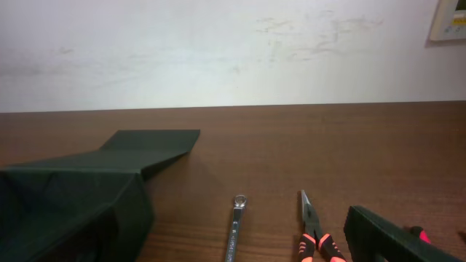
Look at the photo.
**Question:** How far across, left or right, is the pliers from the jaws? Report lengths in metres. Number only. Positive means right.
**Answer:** 0.089

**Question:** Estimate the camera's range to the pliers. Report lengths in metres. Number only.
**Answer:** 0.254

